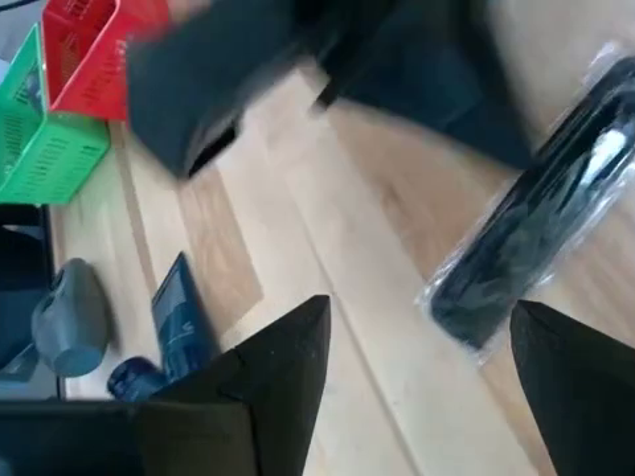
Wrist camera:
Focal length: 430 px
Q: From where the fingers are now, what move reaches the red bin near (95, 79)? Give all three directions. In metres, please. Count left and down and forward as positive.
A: [0.235, -0.055, 0.262]
